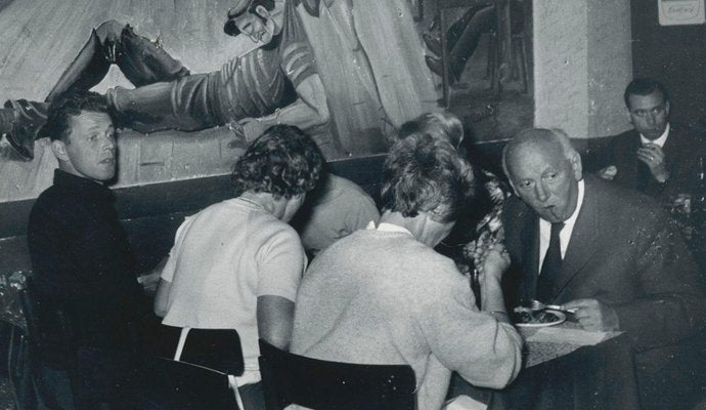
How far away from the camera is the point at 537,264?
9.41 ft

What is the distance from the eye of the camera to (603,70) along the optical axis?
19.0 feet

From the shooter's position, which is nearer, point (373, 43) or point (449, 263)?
point (449, 263)

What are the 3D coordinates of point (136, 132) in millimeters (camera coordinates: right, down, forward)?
(-1315, -438, 4223)

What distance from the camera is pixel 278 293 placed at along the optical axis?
2.08 metres

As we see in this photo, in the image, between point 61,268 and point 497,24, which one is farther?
point 497,24

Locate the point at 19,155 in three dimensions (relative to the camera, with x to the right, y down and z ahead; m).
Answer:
(-1.84, -0.27, 3.84)

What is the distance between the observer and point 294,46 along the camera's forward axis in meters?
4.70

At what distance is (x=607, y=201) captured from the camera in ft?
8.83

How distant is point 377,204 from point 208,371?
105 inches

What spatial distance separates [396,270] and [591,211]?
1.32 m

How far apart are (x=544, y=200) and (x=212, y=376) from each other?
5.41 feet

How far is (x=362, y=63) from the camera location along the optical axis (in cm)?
505

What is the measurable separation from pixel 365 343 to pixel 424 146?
0.59 metres

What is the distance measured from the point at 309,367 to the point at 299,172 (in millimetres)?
1005

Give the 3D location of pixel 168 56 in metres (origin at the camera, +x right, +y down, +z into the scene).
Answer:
(-1.13, -0.91, 4.25)

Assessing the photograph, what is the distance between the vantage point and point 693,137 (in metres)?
4.77

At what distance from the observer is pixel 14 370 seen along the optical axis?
212 centimetres

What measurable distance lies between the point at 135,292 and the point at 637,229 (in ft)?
6.51

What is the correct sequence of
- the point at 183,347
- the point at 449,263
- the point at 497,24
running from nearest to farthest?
the point at 449,263, the point at 183,347, the point at 497,24

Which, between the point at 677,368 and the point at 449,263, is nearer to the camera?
the point at 449,263

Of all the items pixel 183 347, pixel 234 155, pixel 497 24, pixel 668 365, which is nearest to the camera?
pixel 183 347

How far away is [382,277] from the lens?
1678 mm
